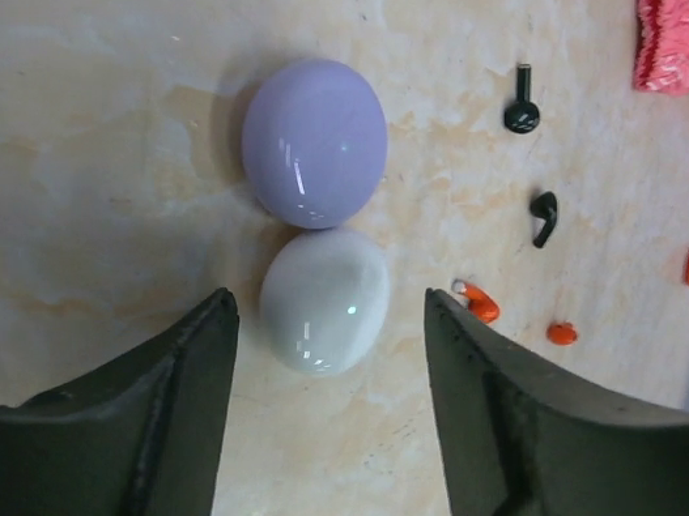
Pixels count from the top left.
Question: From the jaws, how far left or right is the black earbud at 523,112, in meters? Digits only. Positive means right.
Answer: 0.089

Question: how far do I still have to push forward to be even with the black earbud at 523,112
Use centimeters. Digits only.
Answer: 11.8

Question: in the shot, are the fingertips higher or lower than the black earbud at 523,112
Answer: lower

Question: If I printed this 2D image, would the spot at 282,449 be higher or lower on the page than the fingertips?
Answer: lower

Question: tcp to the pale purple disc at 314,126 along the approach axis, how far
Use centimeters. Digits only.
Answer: 3.1

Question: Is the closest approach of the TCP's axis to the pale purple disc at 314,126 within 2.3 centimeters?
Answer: no

